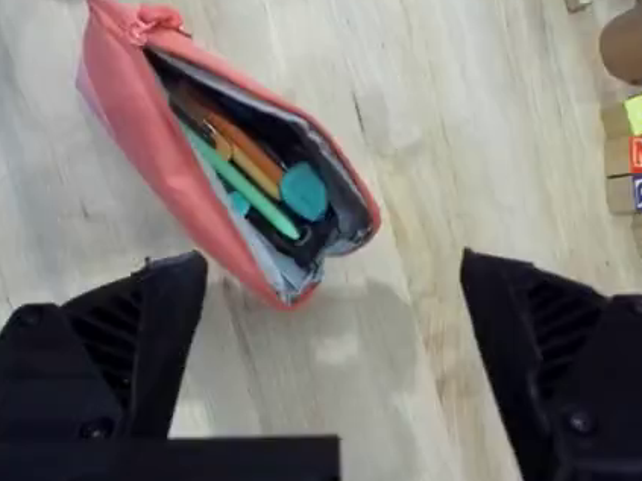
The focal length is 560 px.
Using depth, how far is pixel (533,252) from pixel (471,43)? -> about 178 millimeters
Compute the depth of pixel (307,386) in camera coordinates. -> about 419 millimeters
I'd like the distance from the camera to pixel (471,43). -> about 444 millimeters
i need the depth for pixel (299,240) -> about 383 millimeters
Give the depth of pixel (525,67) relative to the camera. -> about 454 millimeters
